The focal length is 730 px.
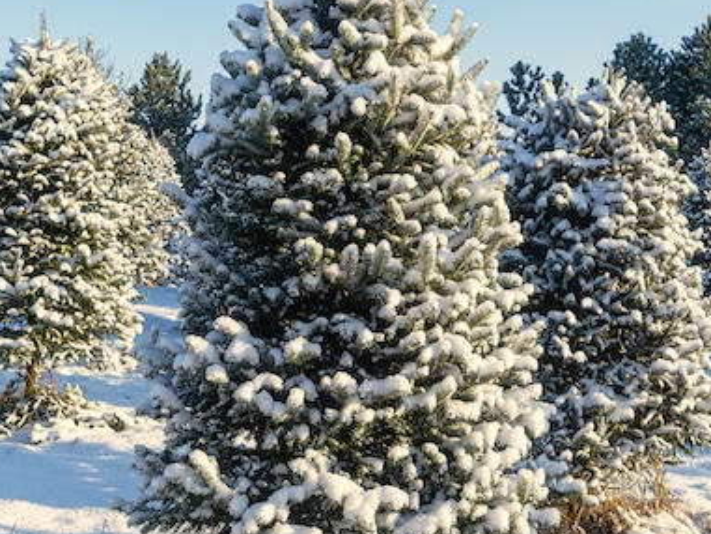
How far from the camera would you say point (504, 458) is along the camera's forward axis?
4.74m

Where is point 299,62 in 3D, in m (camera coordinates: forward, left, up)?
(4.97, 0.38, 1.39)

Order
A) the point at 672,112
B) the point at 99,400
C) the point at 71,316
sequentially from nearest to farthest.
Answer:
the point at 71,316, the point at 99,400, the point at 672,112

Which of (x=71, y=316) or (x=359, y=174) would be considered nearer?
(x=359, y=174)

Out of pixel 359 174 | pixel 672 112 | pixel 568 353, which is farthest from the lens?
pixel 672 112

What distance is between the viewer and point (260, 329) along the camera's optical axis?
5.15 metres

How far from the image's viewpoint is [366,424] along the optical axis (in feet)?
15.2

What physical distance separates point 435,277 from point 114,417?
981cm

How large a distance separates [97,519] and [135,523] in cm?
379

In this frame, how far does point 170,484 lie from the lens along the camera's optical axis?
468 cm

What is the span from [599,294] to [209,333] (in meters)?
5.21

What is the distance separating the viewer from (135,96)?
52.3m

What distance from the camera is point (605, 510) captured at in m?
8.42

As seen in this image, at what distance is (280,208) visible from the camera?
4846mm

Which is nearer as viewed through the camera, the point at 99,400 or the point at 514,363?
the point at 514,363

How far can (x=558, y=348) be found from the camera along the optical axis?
8.34 meters

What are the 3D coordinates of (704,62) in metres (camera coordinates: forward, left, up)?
(39.44, -19.50, 11.42)

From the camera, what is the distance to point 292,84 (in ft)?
16.5

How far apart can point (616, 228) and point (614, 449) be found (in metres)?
2.52

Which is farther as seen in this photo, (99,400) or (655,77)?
(655,77)

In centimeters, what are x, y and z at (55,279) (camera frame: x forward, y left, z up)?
(1254, 494, -19)

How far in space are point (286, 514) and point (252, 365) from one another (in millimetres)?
922

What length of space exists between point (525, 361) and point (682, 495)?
6.17m
